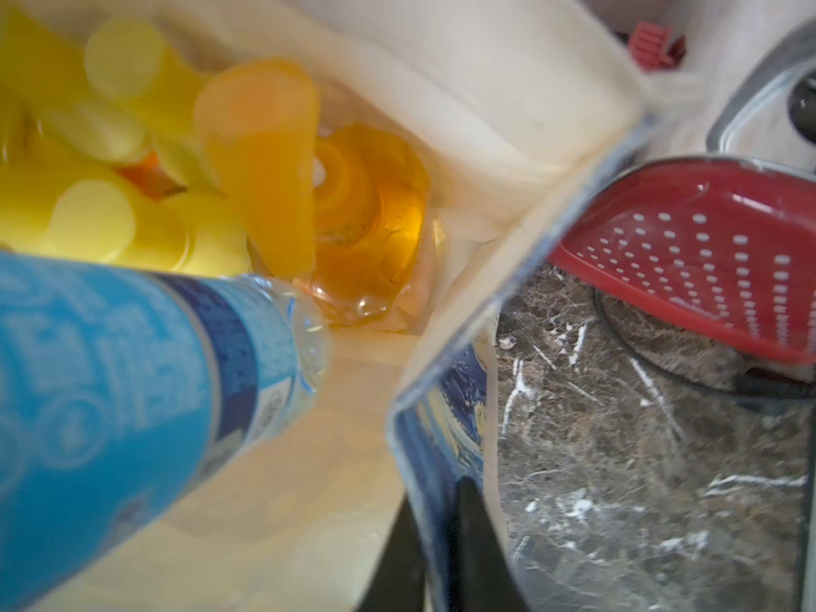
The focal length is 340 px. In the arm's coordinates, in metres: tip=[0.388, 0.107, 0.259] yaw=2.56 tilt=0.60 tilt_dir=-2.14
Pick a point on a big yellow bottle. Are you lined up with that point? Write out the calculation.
Big yellow bottle: pixel (66, 109)
Going straight down, the gripper lands at: (442, 499)
Gap right in the image ≈ -0.159 m
Gap up in the image ≈ 0.130 m
Image right, in the arm's axes = (cos(yaw), sin(yaw)) = (cos(2.56), sin(2.56)) = (-0.836, 0.549)
Image up, in the arm's axes = (-sin(yaw), cos(yaw)) = (-0.549, -0.836)
Move = gap right × image right + gap up × image up = -0.159 × (-0.836, 0.549) + 0.130 × (-0.549, -0.836) = (0.062, -0.196) m
New position = tip + move = (0.388, 0.107) + (0.062, -0.196) = (0.450, -0.089) m
Length of the move = √(0.062² + (-0.196)²) = 0.206 m
Lined up (within 0.02 m)? 0.206 ≥ 0.02, so no
